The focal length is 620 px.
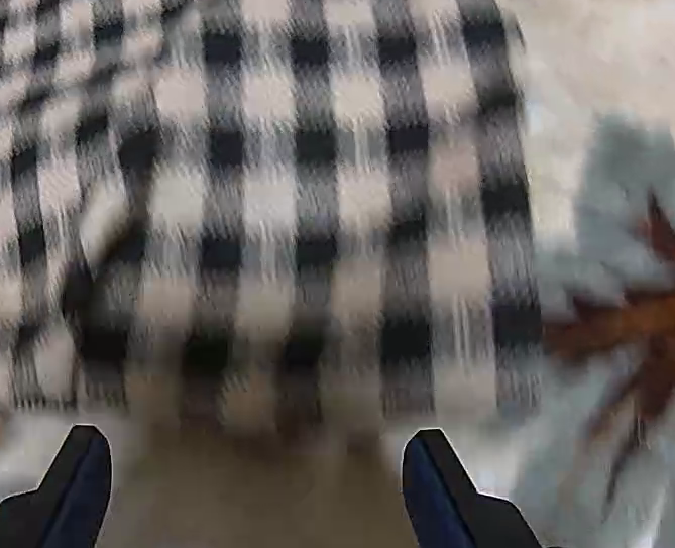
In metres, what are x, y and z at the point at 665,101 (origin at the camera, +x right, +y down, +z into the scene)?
(0.105, -0.053, 0.172)

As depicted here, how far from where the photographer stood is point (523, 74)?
185 mm

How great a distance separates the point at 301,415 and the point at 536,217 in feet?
0.268

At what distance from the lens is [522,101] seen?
0.594 ft

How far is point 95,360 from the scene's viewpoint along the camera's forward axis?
0.520ft

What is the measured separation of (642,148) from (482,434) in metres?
0.096

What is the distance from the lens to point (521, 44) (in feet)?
0.624

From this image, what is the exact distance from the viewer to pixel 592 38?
7.44 inches

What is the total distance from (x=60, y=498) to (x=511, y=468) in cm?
9.7

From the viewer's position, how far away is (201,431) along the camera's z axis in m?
0.151

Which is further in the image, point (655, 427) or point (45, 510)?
point (655, 427)

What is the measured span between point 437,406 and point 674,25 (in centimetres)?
16.0

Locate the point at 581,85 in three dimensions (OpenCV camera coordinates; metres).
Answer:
(0.078, -0.059, 0.181)

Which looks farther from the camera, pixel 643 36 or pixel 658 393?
pixel 643 36

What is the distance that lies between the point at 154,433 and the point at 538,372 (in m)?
0.097

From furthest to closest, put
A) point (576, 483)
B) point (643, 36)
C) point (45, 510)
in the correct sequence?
point (643, 36)
point (576, 483)
point (45, 510)

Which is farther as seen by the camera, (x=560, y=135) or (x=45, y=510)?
(x=560, y=135)

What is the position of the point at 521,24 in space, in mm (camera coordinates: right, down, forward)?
(65, -85, 197)

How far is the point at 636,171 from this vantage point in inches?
6.45

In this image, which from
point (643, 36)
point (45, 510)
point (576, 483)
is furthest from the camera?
point (643, 36)

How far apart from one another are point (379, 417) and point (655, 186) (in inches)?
3.96

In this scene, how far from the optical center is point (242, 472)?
5.67 inches

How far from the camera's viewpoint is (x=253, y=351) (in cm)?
15.3
